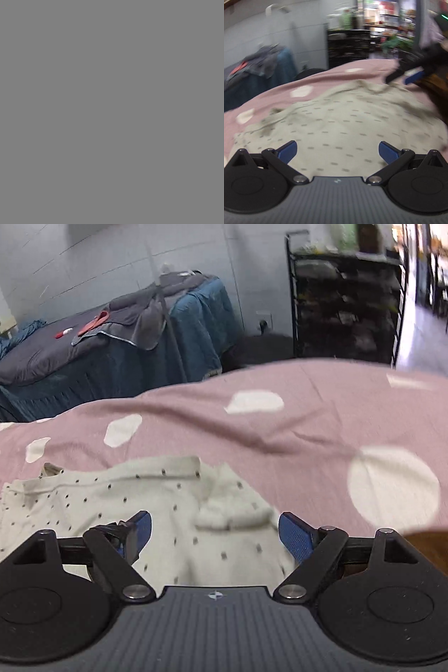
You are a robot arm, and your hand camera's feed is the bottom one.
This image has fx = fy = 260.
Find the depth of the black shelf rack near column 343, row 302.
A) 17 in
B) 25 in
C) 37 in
B) 25 in
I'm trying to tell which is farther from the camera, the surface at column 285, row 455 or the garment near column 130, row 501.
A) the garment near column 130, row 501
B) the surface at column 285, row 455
A) the garment near column 130, row 501
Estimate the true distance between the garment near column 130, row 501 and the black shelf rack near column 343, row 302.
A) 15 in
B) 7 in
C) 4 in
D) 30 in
D) 30 in
